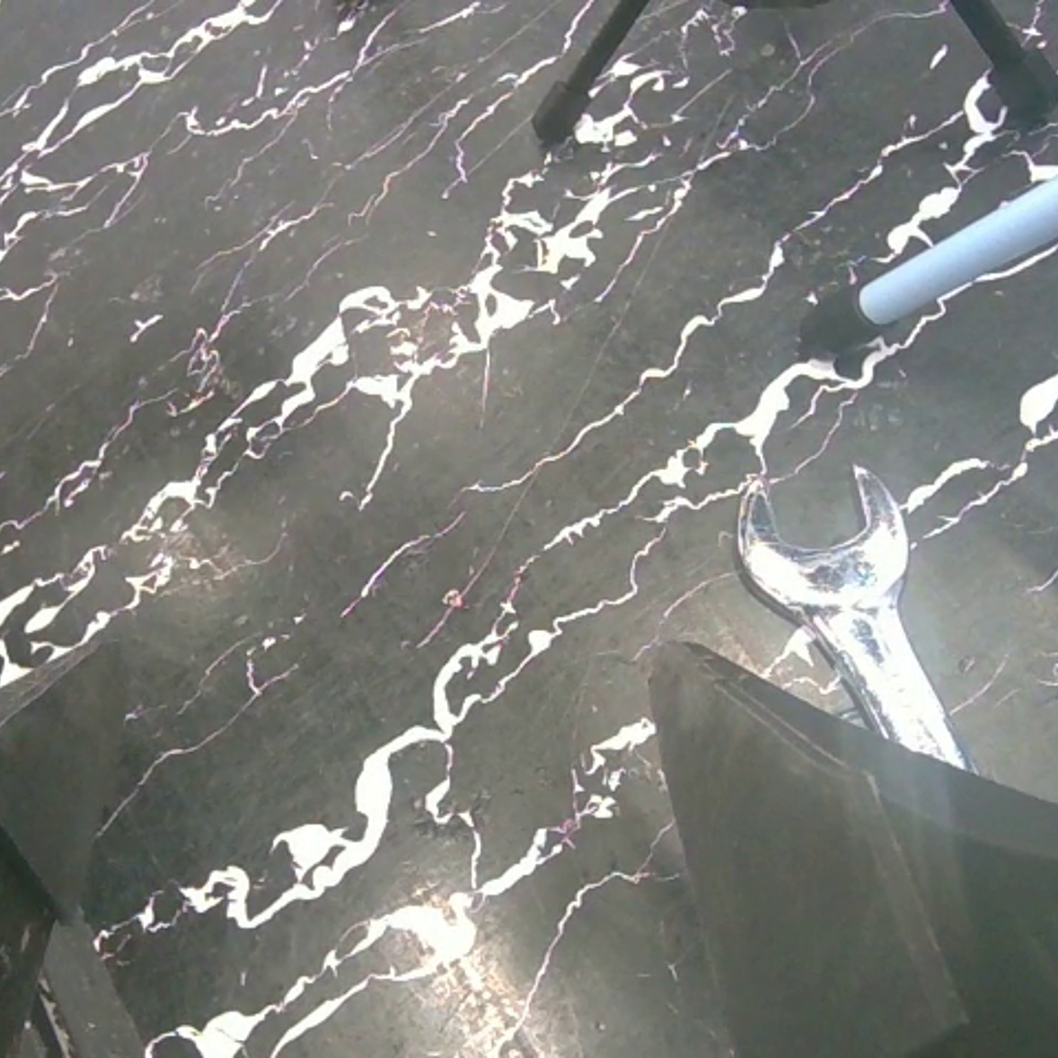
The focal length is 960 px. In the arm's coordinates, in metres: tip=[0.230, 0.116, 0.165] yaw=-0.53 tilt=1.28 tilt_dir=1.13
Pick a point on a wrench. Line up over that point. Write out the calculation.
Wrench: at (834, 585)
Going straight down, the gripper lands at: (535, 792)
Offset right in the image ≈ 0.091 m
Offset up in the image ≈ 0.052 m
Image right, in the arm's axes = (cos(yaw), sin(yaw)) = (cos(-0.53), sin(-0.53)) = (0.863, -0.506)
Image up, in the arm's axes = (-sin(yaw), cos(yaw)) = (0.506, 0.863)
Move = offset right · image right + offset up · image up = 0.091 · (0.863, -0.506) + 0.052 · (0.506, 0.863) = (0.105, -0.001) m
Target = tip + move = (0.230, 0.116) + (0.105, -0.001) = (0.335, 0.115) m
Length of the move = √(0.105² + (-0.001)²) = 0.105 m
Lined up before the move (within 0.02 m)? 0.105 ≥ 0.02, so no
